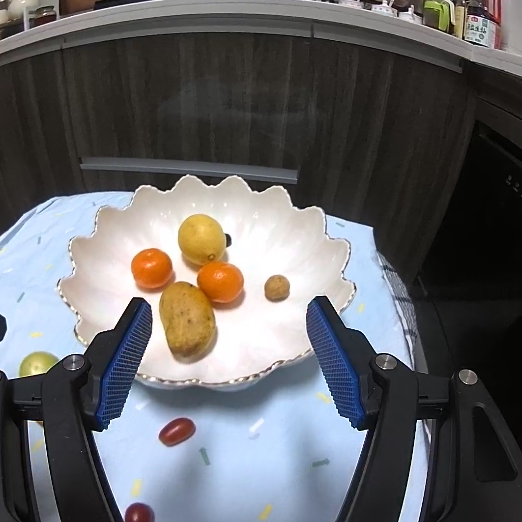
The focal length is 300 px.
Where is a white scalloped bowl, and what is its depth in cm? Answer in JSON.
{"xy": [261, 334], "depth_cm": 27.5}
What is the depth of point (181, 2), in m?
0.484
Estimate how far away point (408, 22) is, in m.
0.422
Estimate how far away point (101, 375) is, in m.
0.069
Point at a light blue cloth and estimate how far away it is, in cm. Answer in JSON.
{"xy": [279, 456], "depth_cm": 17.9}
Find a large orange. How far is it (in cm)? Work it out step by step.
Location: (219, 281)
Opposite edges: (197, 282), (243, 282)
Apparent span = 243 - 197 = 46 px
Actual span ≈ 4.5 cm
Depth = focal length · actual span / apparent span = 300 · 4.5 / 46 = 29.3 cm
